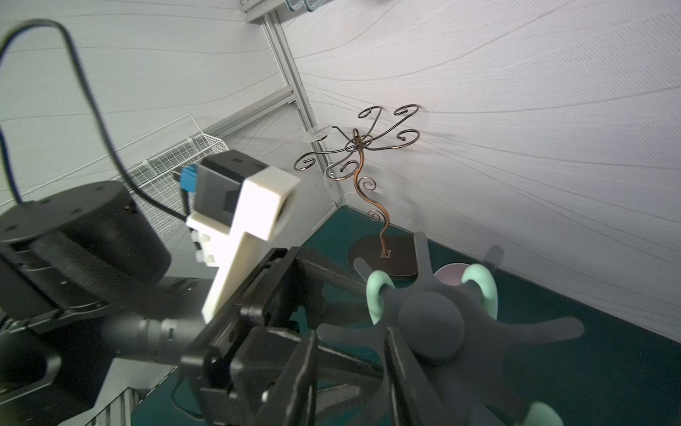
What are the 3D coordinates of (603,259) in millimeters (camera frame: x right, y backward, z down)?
(425, -395, 81)

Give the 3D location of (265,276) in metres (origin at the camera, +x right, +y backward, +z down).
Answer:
(-0.058, -0.168, 0.045)

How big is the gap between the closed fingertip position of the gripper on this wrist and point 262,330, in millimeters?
67

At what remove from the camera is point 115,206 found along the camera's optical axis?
14.5 centimetres

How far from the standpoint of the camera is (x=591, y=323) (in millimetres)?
427

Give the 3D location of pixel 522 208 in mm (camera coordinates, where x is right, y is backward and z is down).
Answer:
(329, -449, 2)

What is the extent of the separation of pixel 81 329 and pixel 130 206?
0.082 metres

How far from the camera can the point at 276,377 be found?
0.126 meters

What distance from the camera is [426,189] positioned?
565 mm

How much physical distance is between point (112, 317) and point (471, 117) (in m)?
0.496

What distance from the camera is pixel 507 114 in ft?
1.241

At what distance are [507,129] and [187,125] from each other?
0.636 meters

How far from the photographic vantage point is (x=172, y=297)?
0.577 ft

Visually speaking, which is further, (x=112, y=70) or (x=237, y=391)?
(x=112, y=70)

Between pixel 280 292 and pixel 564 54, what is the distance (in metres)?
0.416

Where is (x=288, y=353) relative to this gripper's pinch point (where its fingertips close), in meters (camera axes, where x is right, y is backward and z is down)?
(-0.033, -0.037, 0.025)

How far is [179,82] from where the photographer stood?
509 millimetres

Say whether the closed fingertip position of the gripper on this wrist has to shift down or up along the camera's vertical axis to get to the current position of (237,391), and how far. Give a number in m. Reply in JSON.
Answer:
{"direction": "down", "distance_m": 0.040}

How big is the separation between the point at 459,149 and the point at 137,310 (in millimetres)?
491

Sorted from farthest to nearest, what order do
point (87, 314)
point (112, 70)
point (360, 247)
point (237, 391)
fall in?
1. point (360, 247)
2. point (112, 70)
3. point (87, 314)
4. point (237, 391)

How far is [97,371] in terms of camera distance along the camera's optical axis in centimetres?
16.5

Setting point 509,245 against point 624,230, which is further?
point 509,245

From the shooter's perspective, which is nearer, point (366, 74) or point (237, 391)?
point (237, 391)

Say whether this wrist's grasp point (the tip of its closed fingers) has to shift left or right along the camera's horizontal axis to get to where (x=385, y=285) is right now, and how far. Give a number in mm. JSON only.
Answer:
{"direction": "right", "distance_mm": 24}

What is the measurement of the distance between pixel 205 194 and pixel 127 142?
1.635ft

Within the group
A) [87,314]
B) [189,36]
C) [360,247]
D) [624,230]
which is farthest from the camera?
[360,247]

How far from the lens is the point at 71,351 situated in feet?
0.502
